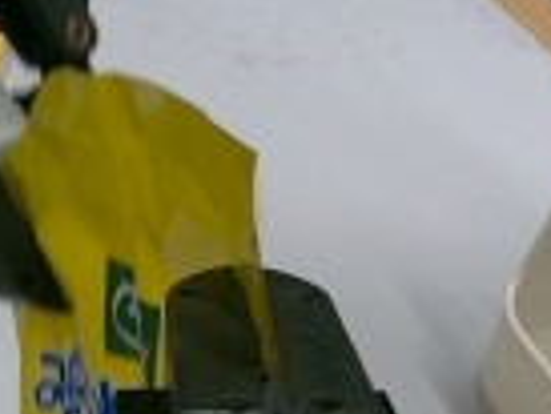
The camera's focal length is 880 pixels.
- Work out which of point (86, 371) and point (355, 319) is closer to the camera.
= point (86, 371)
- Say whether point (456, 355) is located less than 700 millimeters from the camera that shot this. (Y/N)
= Y
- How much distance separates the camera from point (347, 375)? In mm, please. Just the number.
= 89
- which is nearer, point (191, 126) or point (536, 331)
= point (191, 126)
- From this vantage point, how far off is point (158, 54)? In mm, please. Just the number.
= 483
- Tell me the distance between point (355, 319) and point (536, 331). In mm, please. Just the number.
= 73
